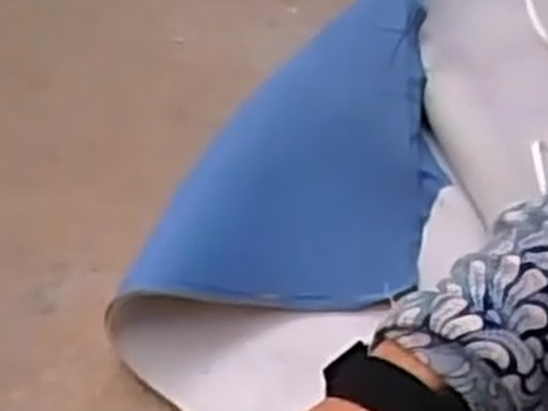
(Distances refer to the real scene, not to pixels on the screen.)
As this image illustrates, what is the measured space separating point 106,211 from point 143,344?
21.4cm

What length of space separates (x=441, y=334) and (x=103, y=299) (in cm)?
69.1

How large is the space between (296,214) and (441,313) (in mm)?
614

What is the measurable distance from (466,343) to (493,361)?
0.040 ft

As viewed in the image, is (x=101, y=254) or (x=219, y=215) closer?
(x=219, y=215)

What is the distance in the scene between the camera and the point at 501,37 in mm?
1240

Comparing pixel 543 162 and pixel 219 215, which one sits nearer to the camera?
pixel 219 215

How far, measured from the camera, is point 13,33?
1273mm

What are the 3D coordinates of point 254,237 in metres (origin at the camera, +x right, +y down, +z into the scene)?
(-0.018, 0.031, 0.961)

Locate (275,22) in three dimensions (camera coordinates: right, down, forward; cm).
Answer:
(0.3, -24.0, 130.7)

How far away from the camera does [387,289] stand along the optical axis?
0.989 metres

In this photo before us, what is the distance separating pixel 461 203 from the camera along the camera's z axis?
1.010m

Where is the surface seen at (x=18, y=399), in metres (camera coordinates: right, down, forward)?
(-0.236, 0.181, 0.952)

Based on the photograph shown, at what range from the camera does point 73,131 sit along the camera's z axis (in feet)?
3.831

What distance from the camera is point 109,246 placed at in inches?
41.85

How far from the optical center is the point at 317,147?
1028 millimetres

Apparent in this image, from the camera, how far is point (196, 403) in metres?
0.912

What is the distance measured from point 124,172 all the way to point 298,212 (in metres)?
0.245

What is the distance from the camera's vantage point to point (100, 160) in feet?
3.748

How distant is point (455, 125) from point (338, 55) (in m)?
0.156
